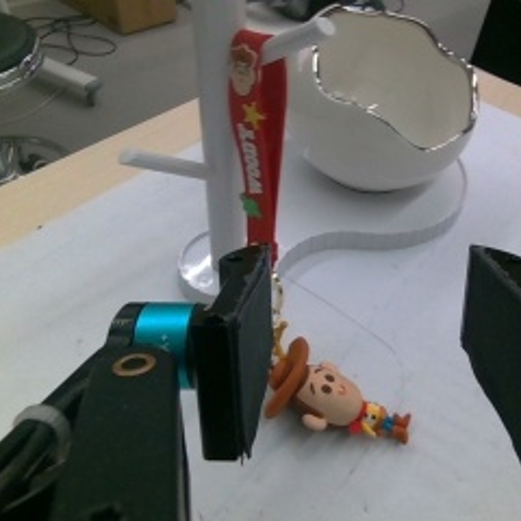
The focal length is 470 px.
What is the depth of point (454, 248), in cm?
33.0
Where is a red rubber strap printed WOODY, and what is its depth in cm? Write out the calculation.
Location: (257, 87)
Edge pixels: (237, 146), (281, 146)
Apparent size = 281 - 237 = 44 px
Actual size ~ 1.8 cm
Depth = focal length * actual size / apparent size = 470 * 1.8 / 44 = 19.2 cm
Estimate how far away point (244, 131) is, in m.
0.191
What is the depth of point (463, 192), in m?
0.356
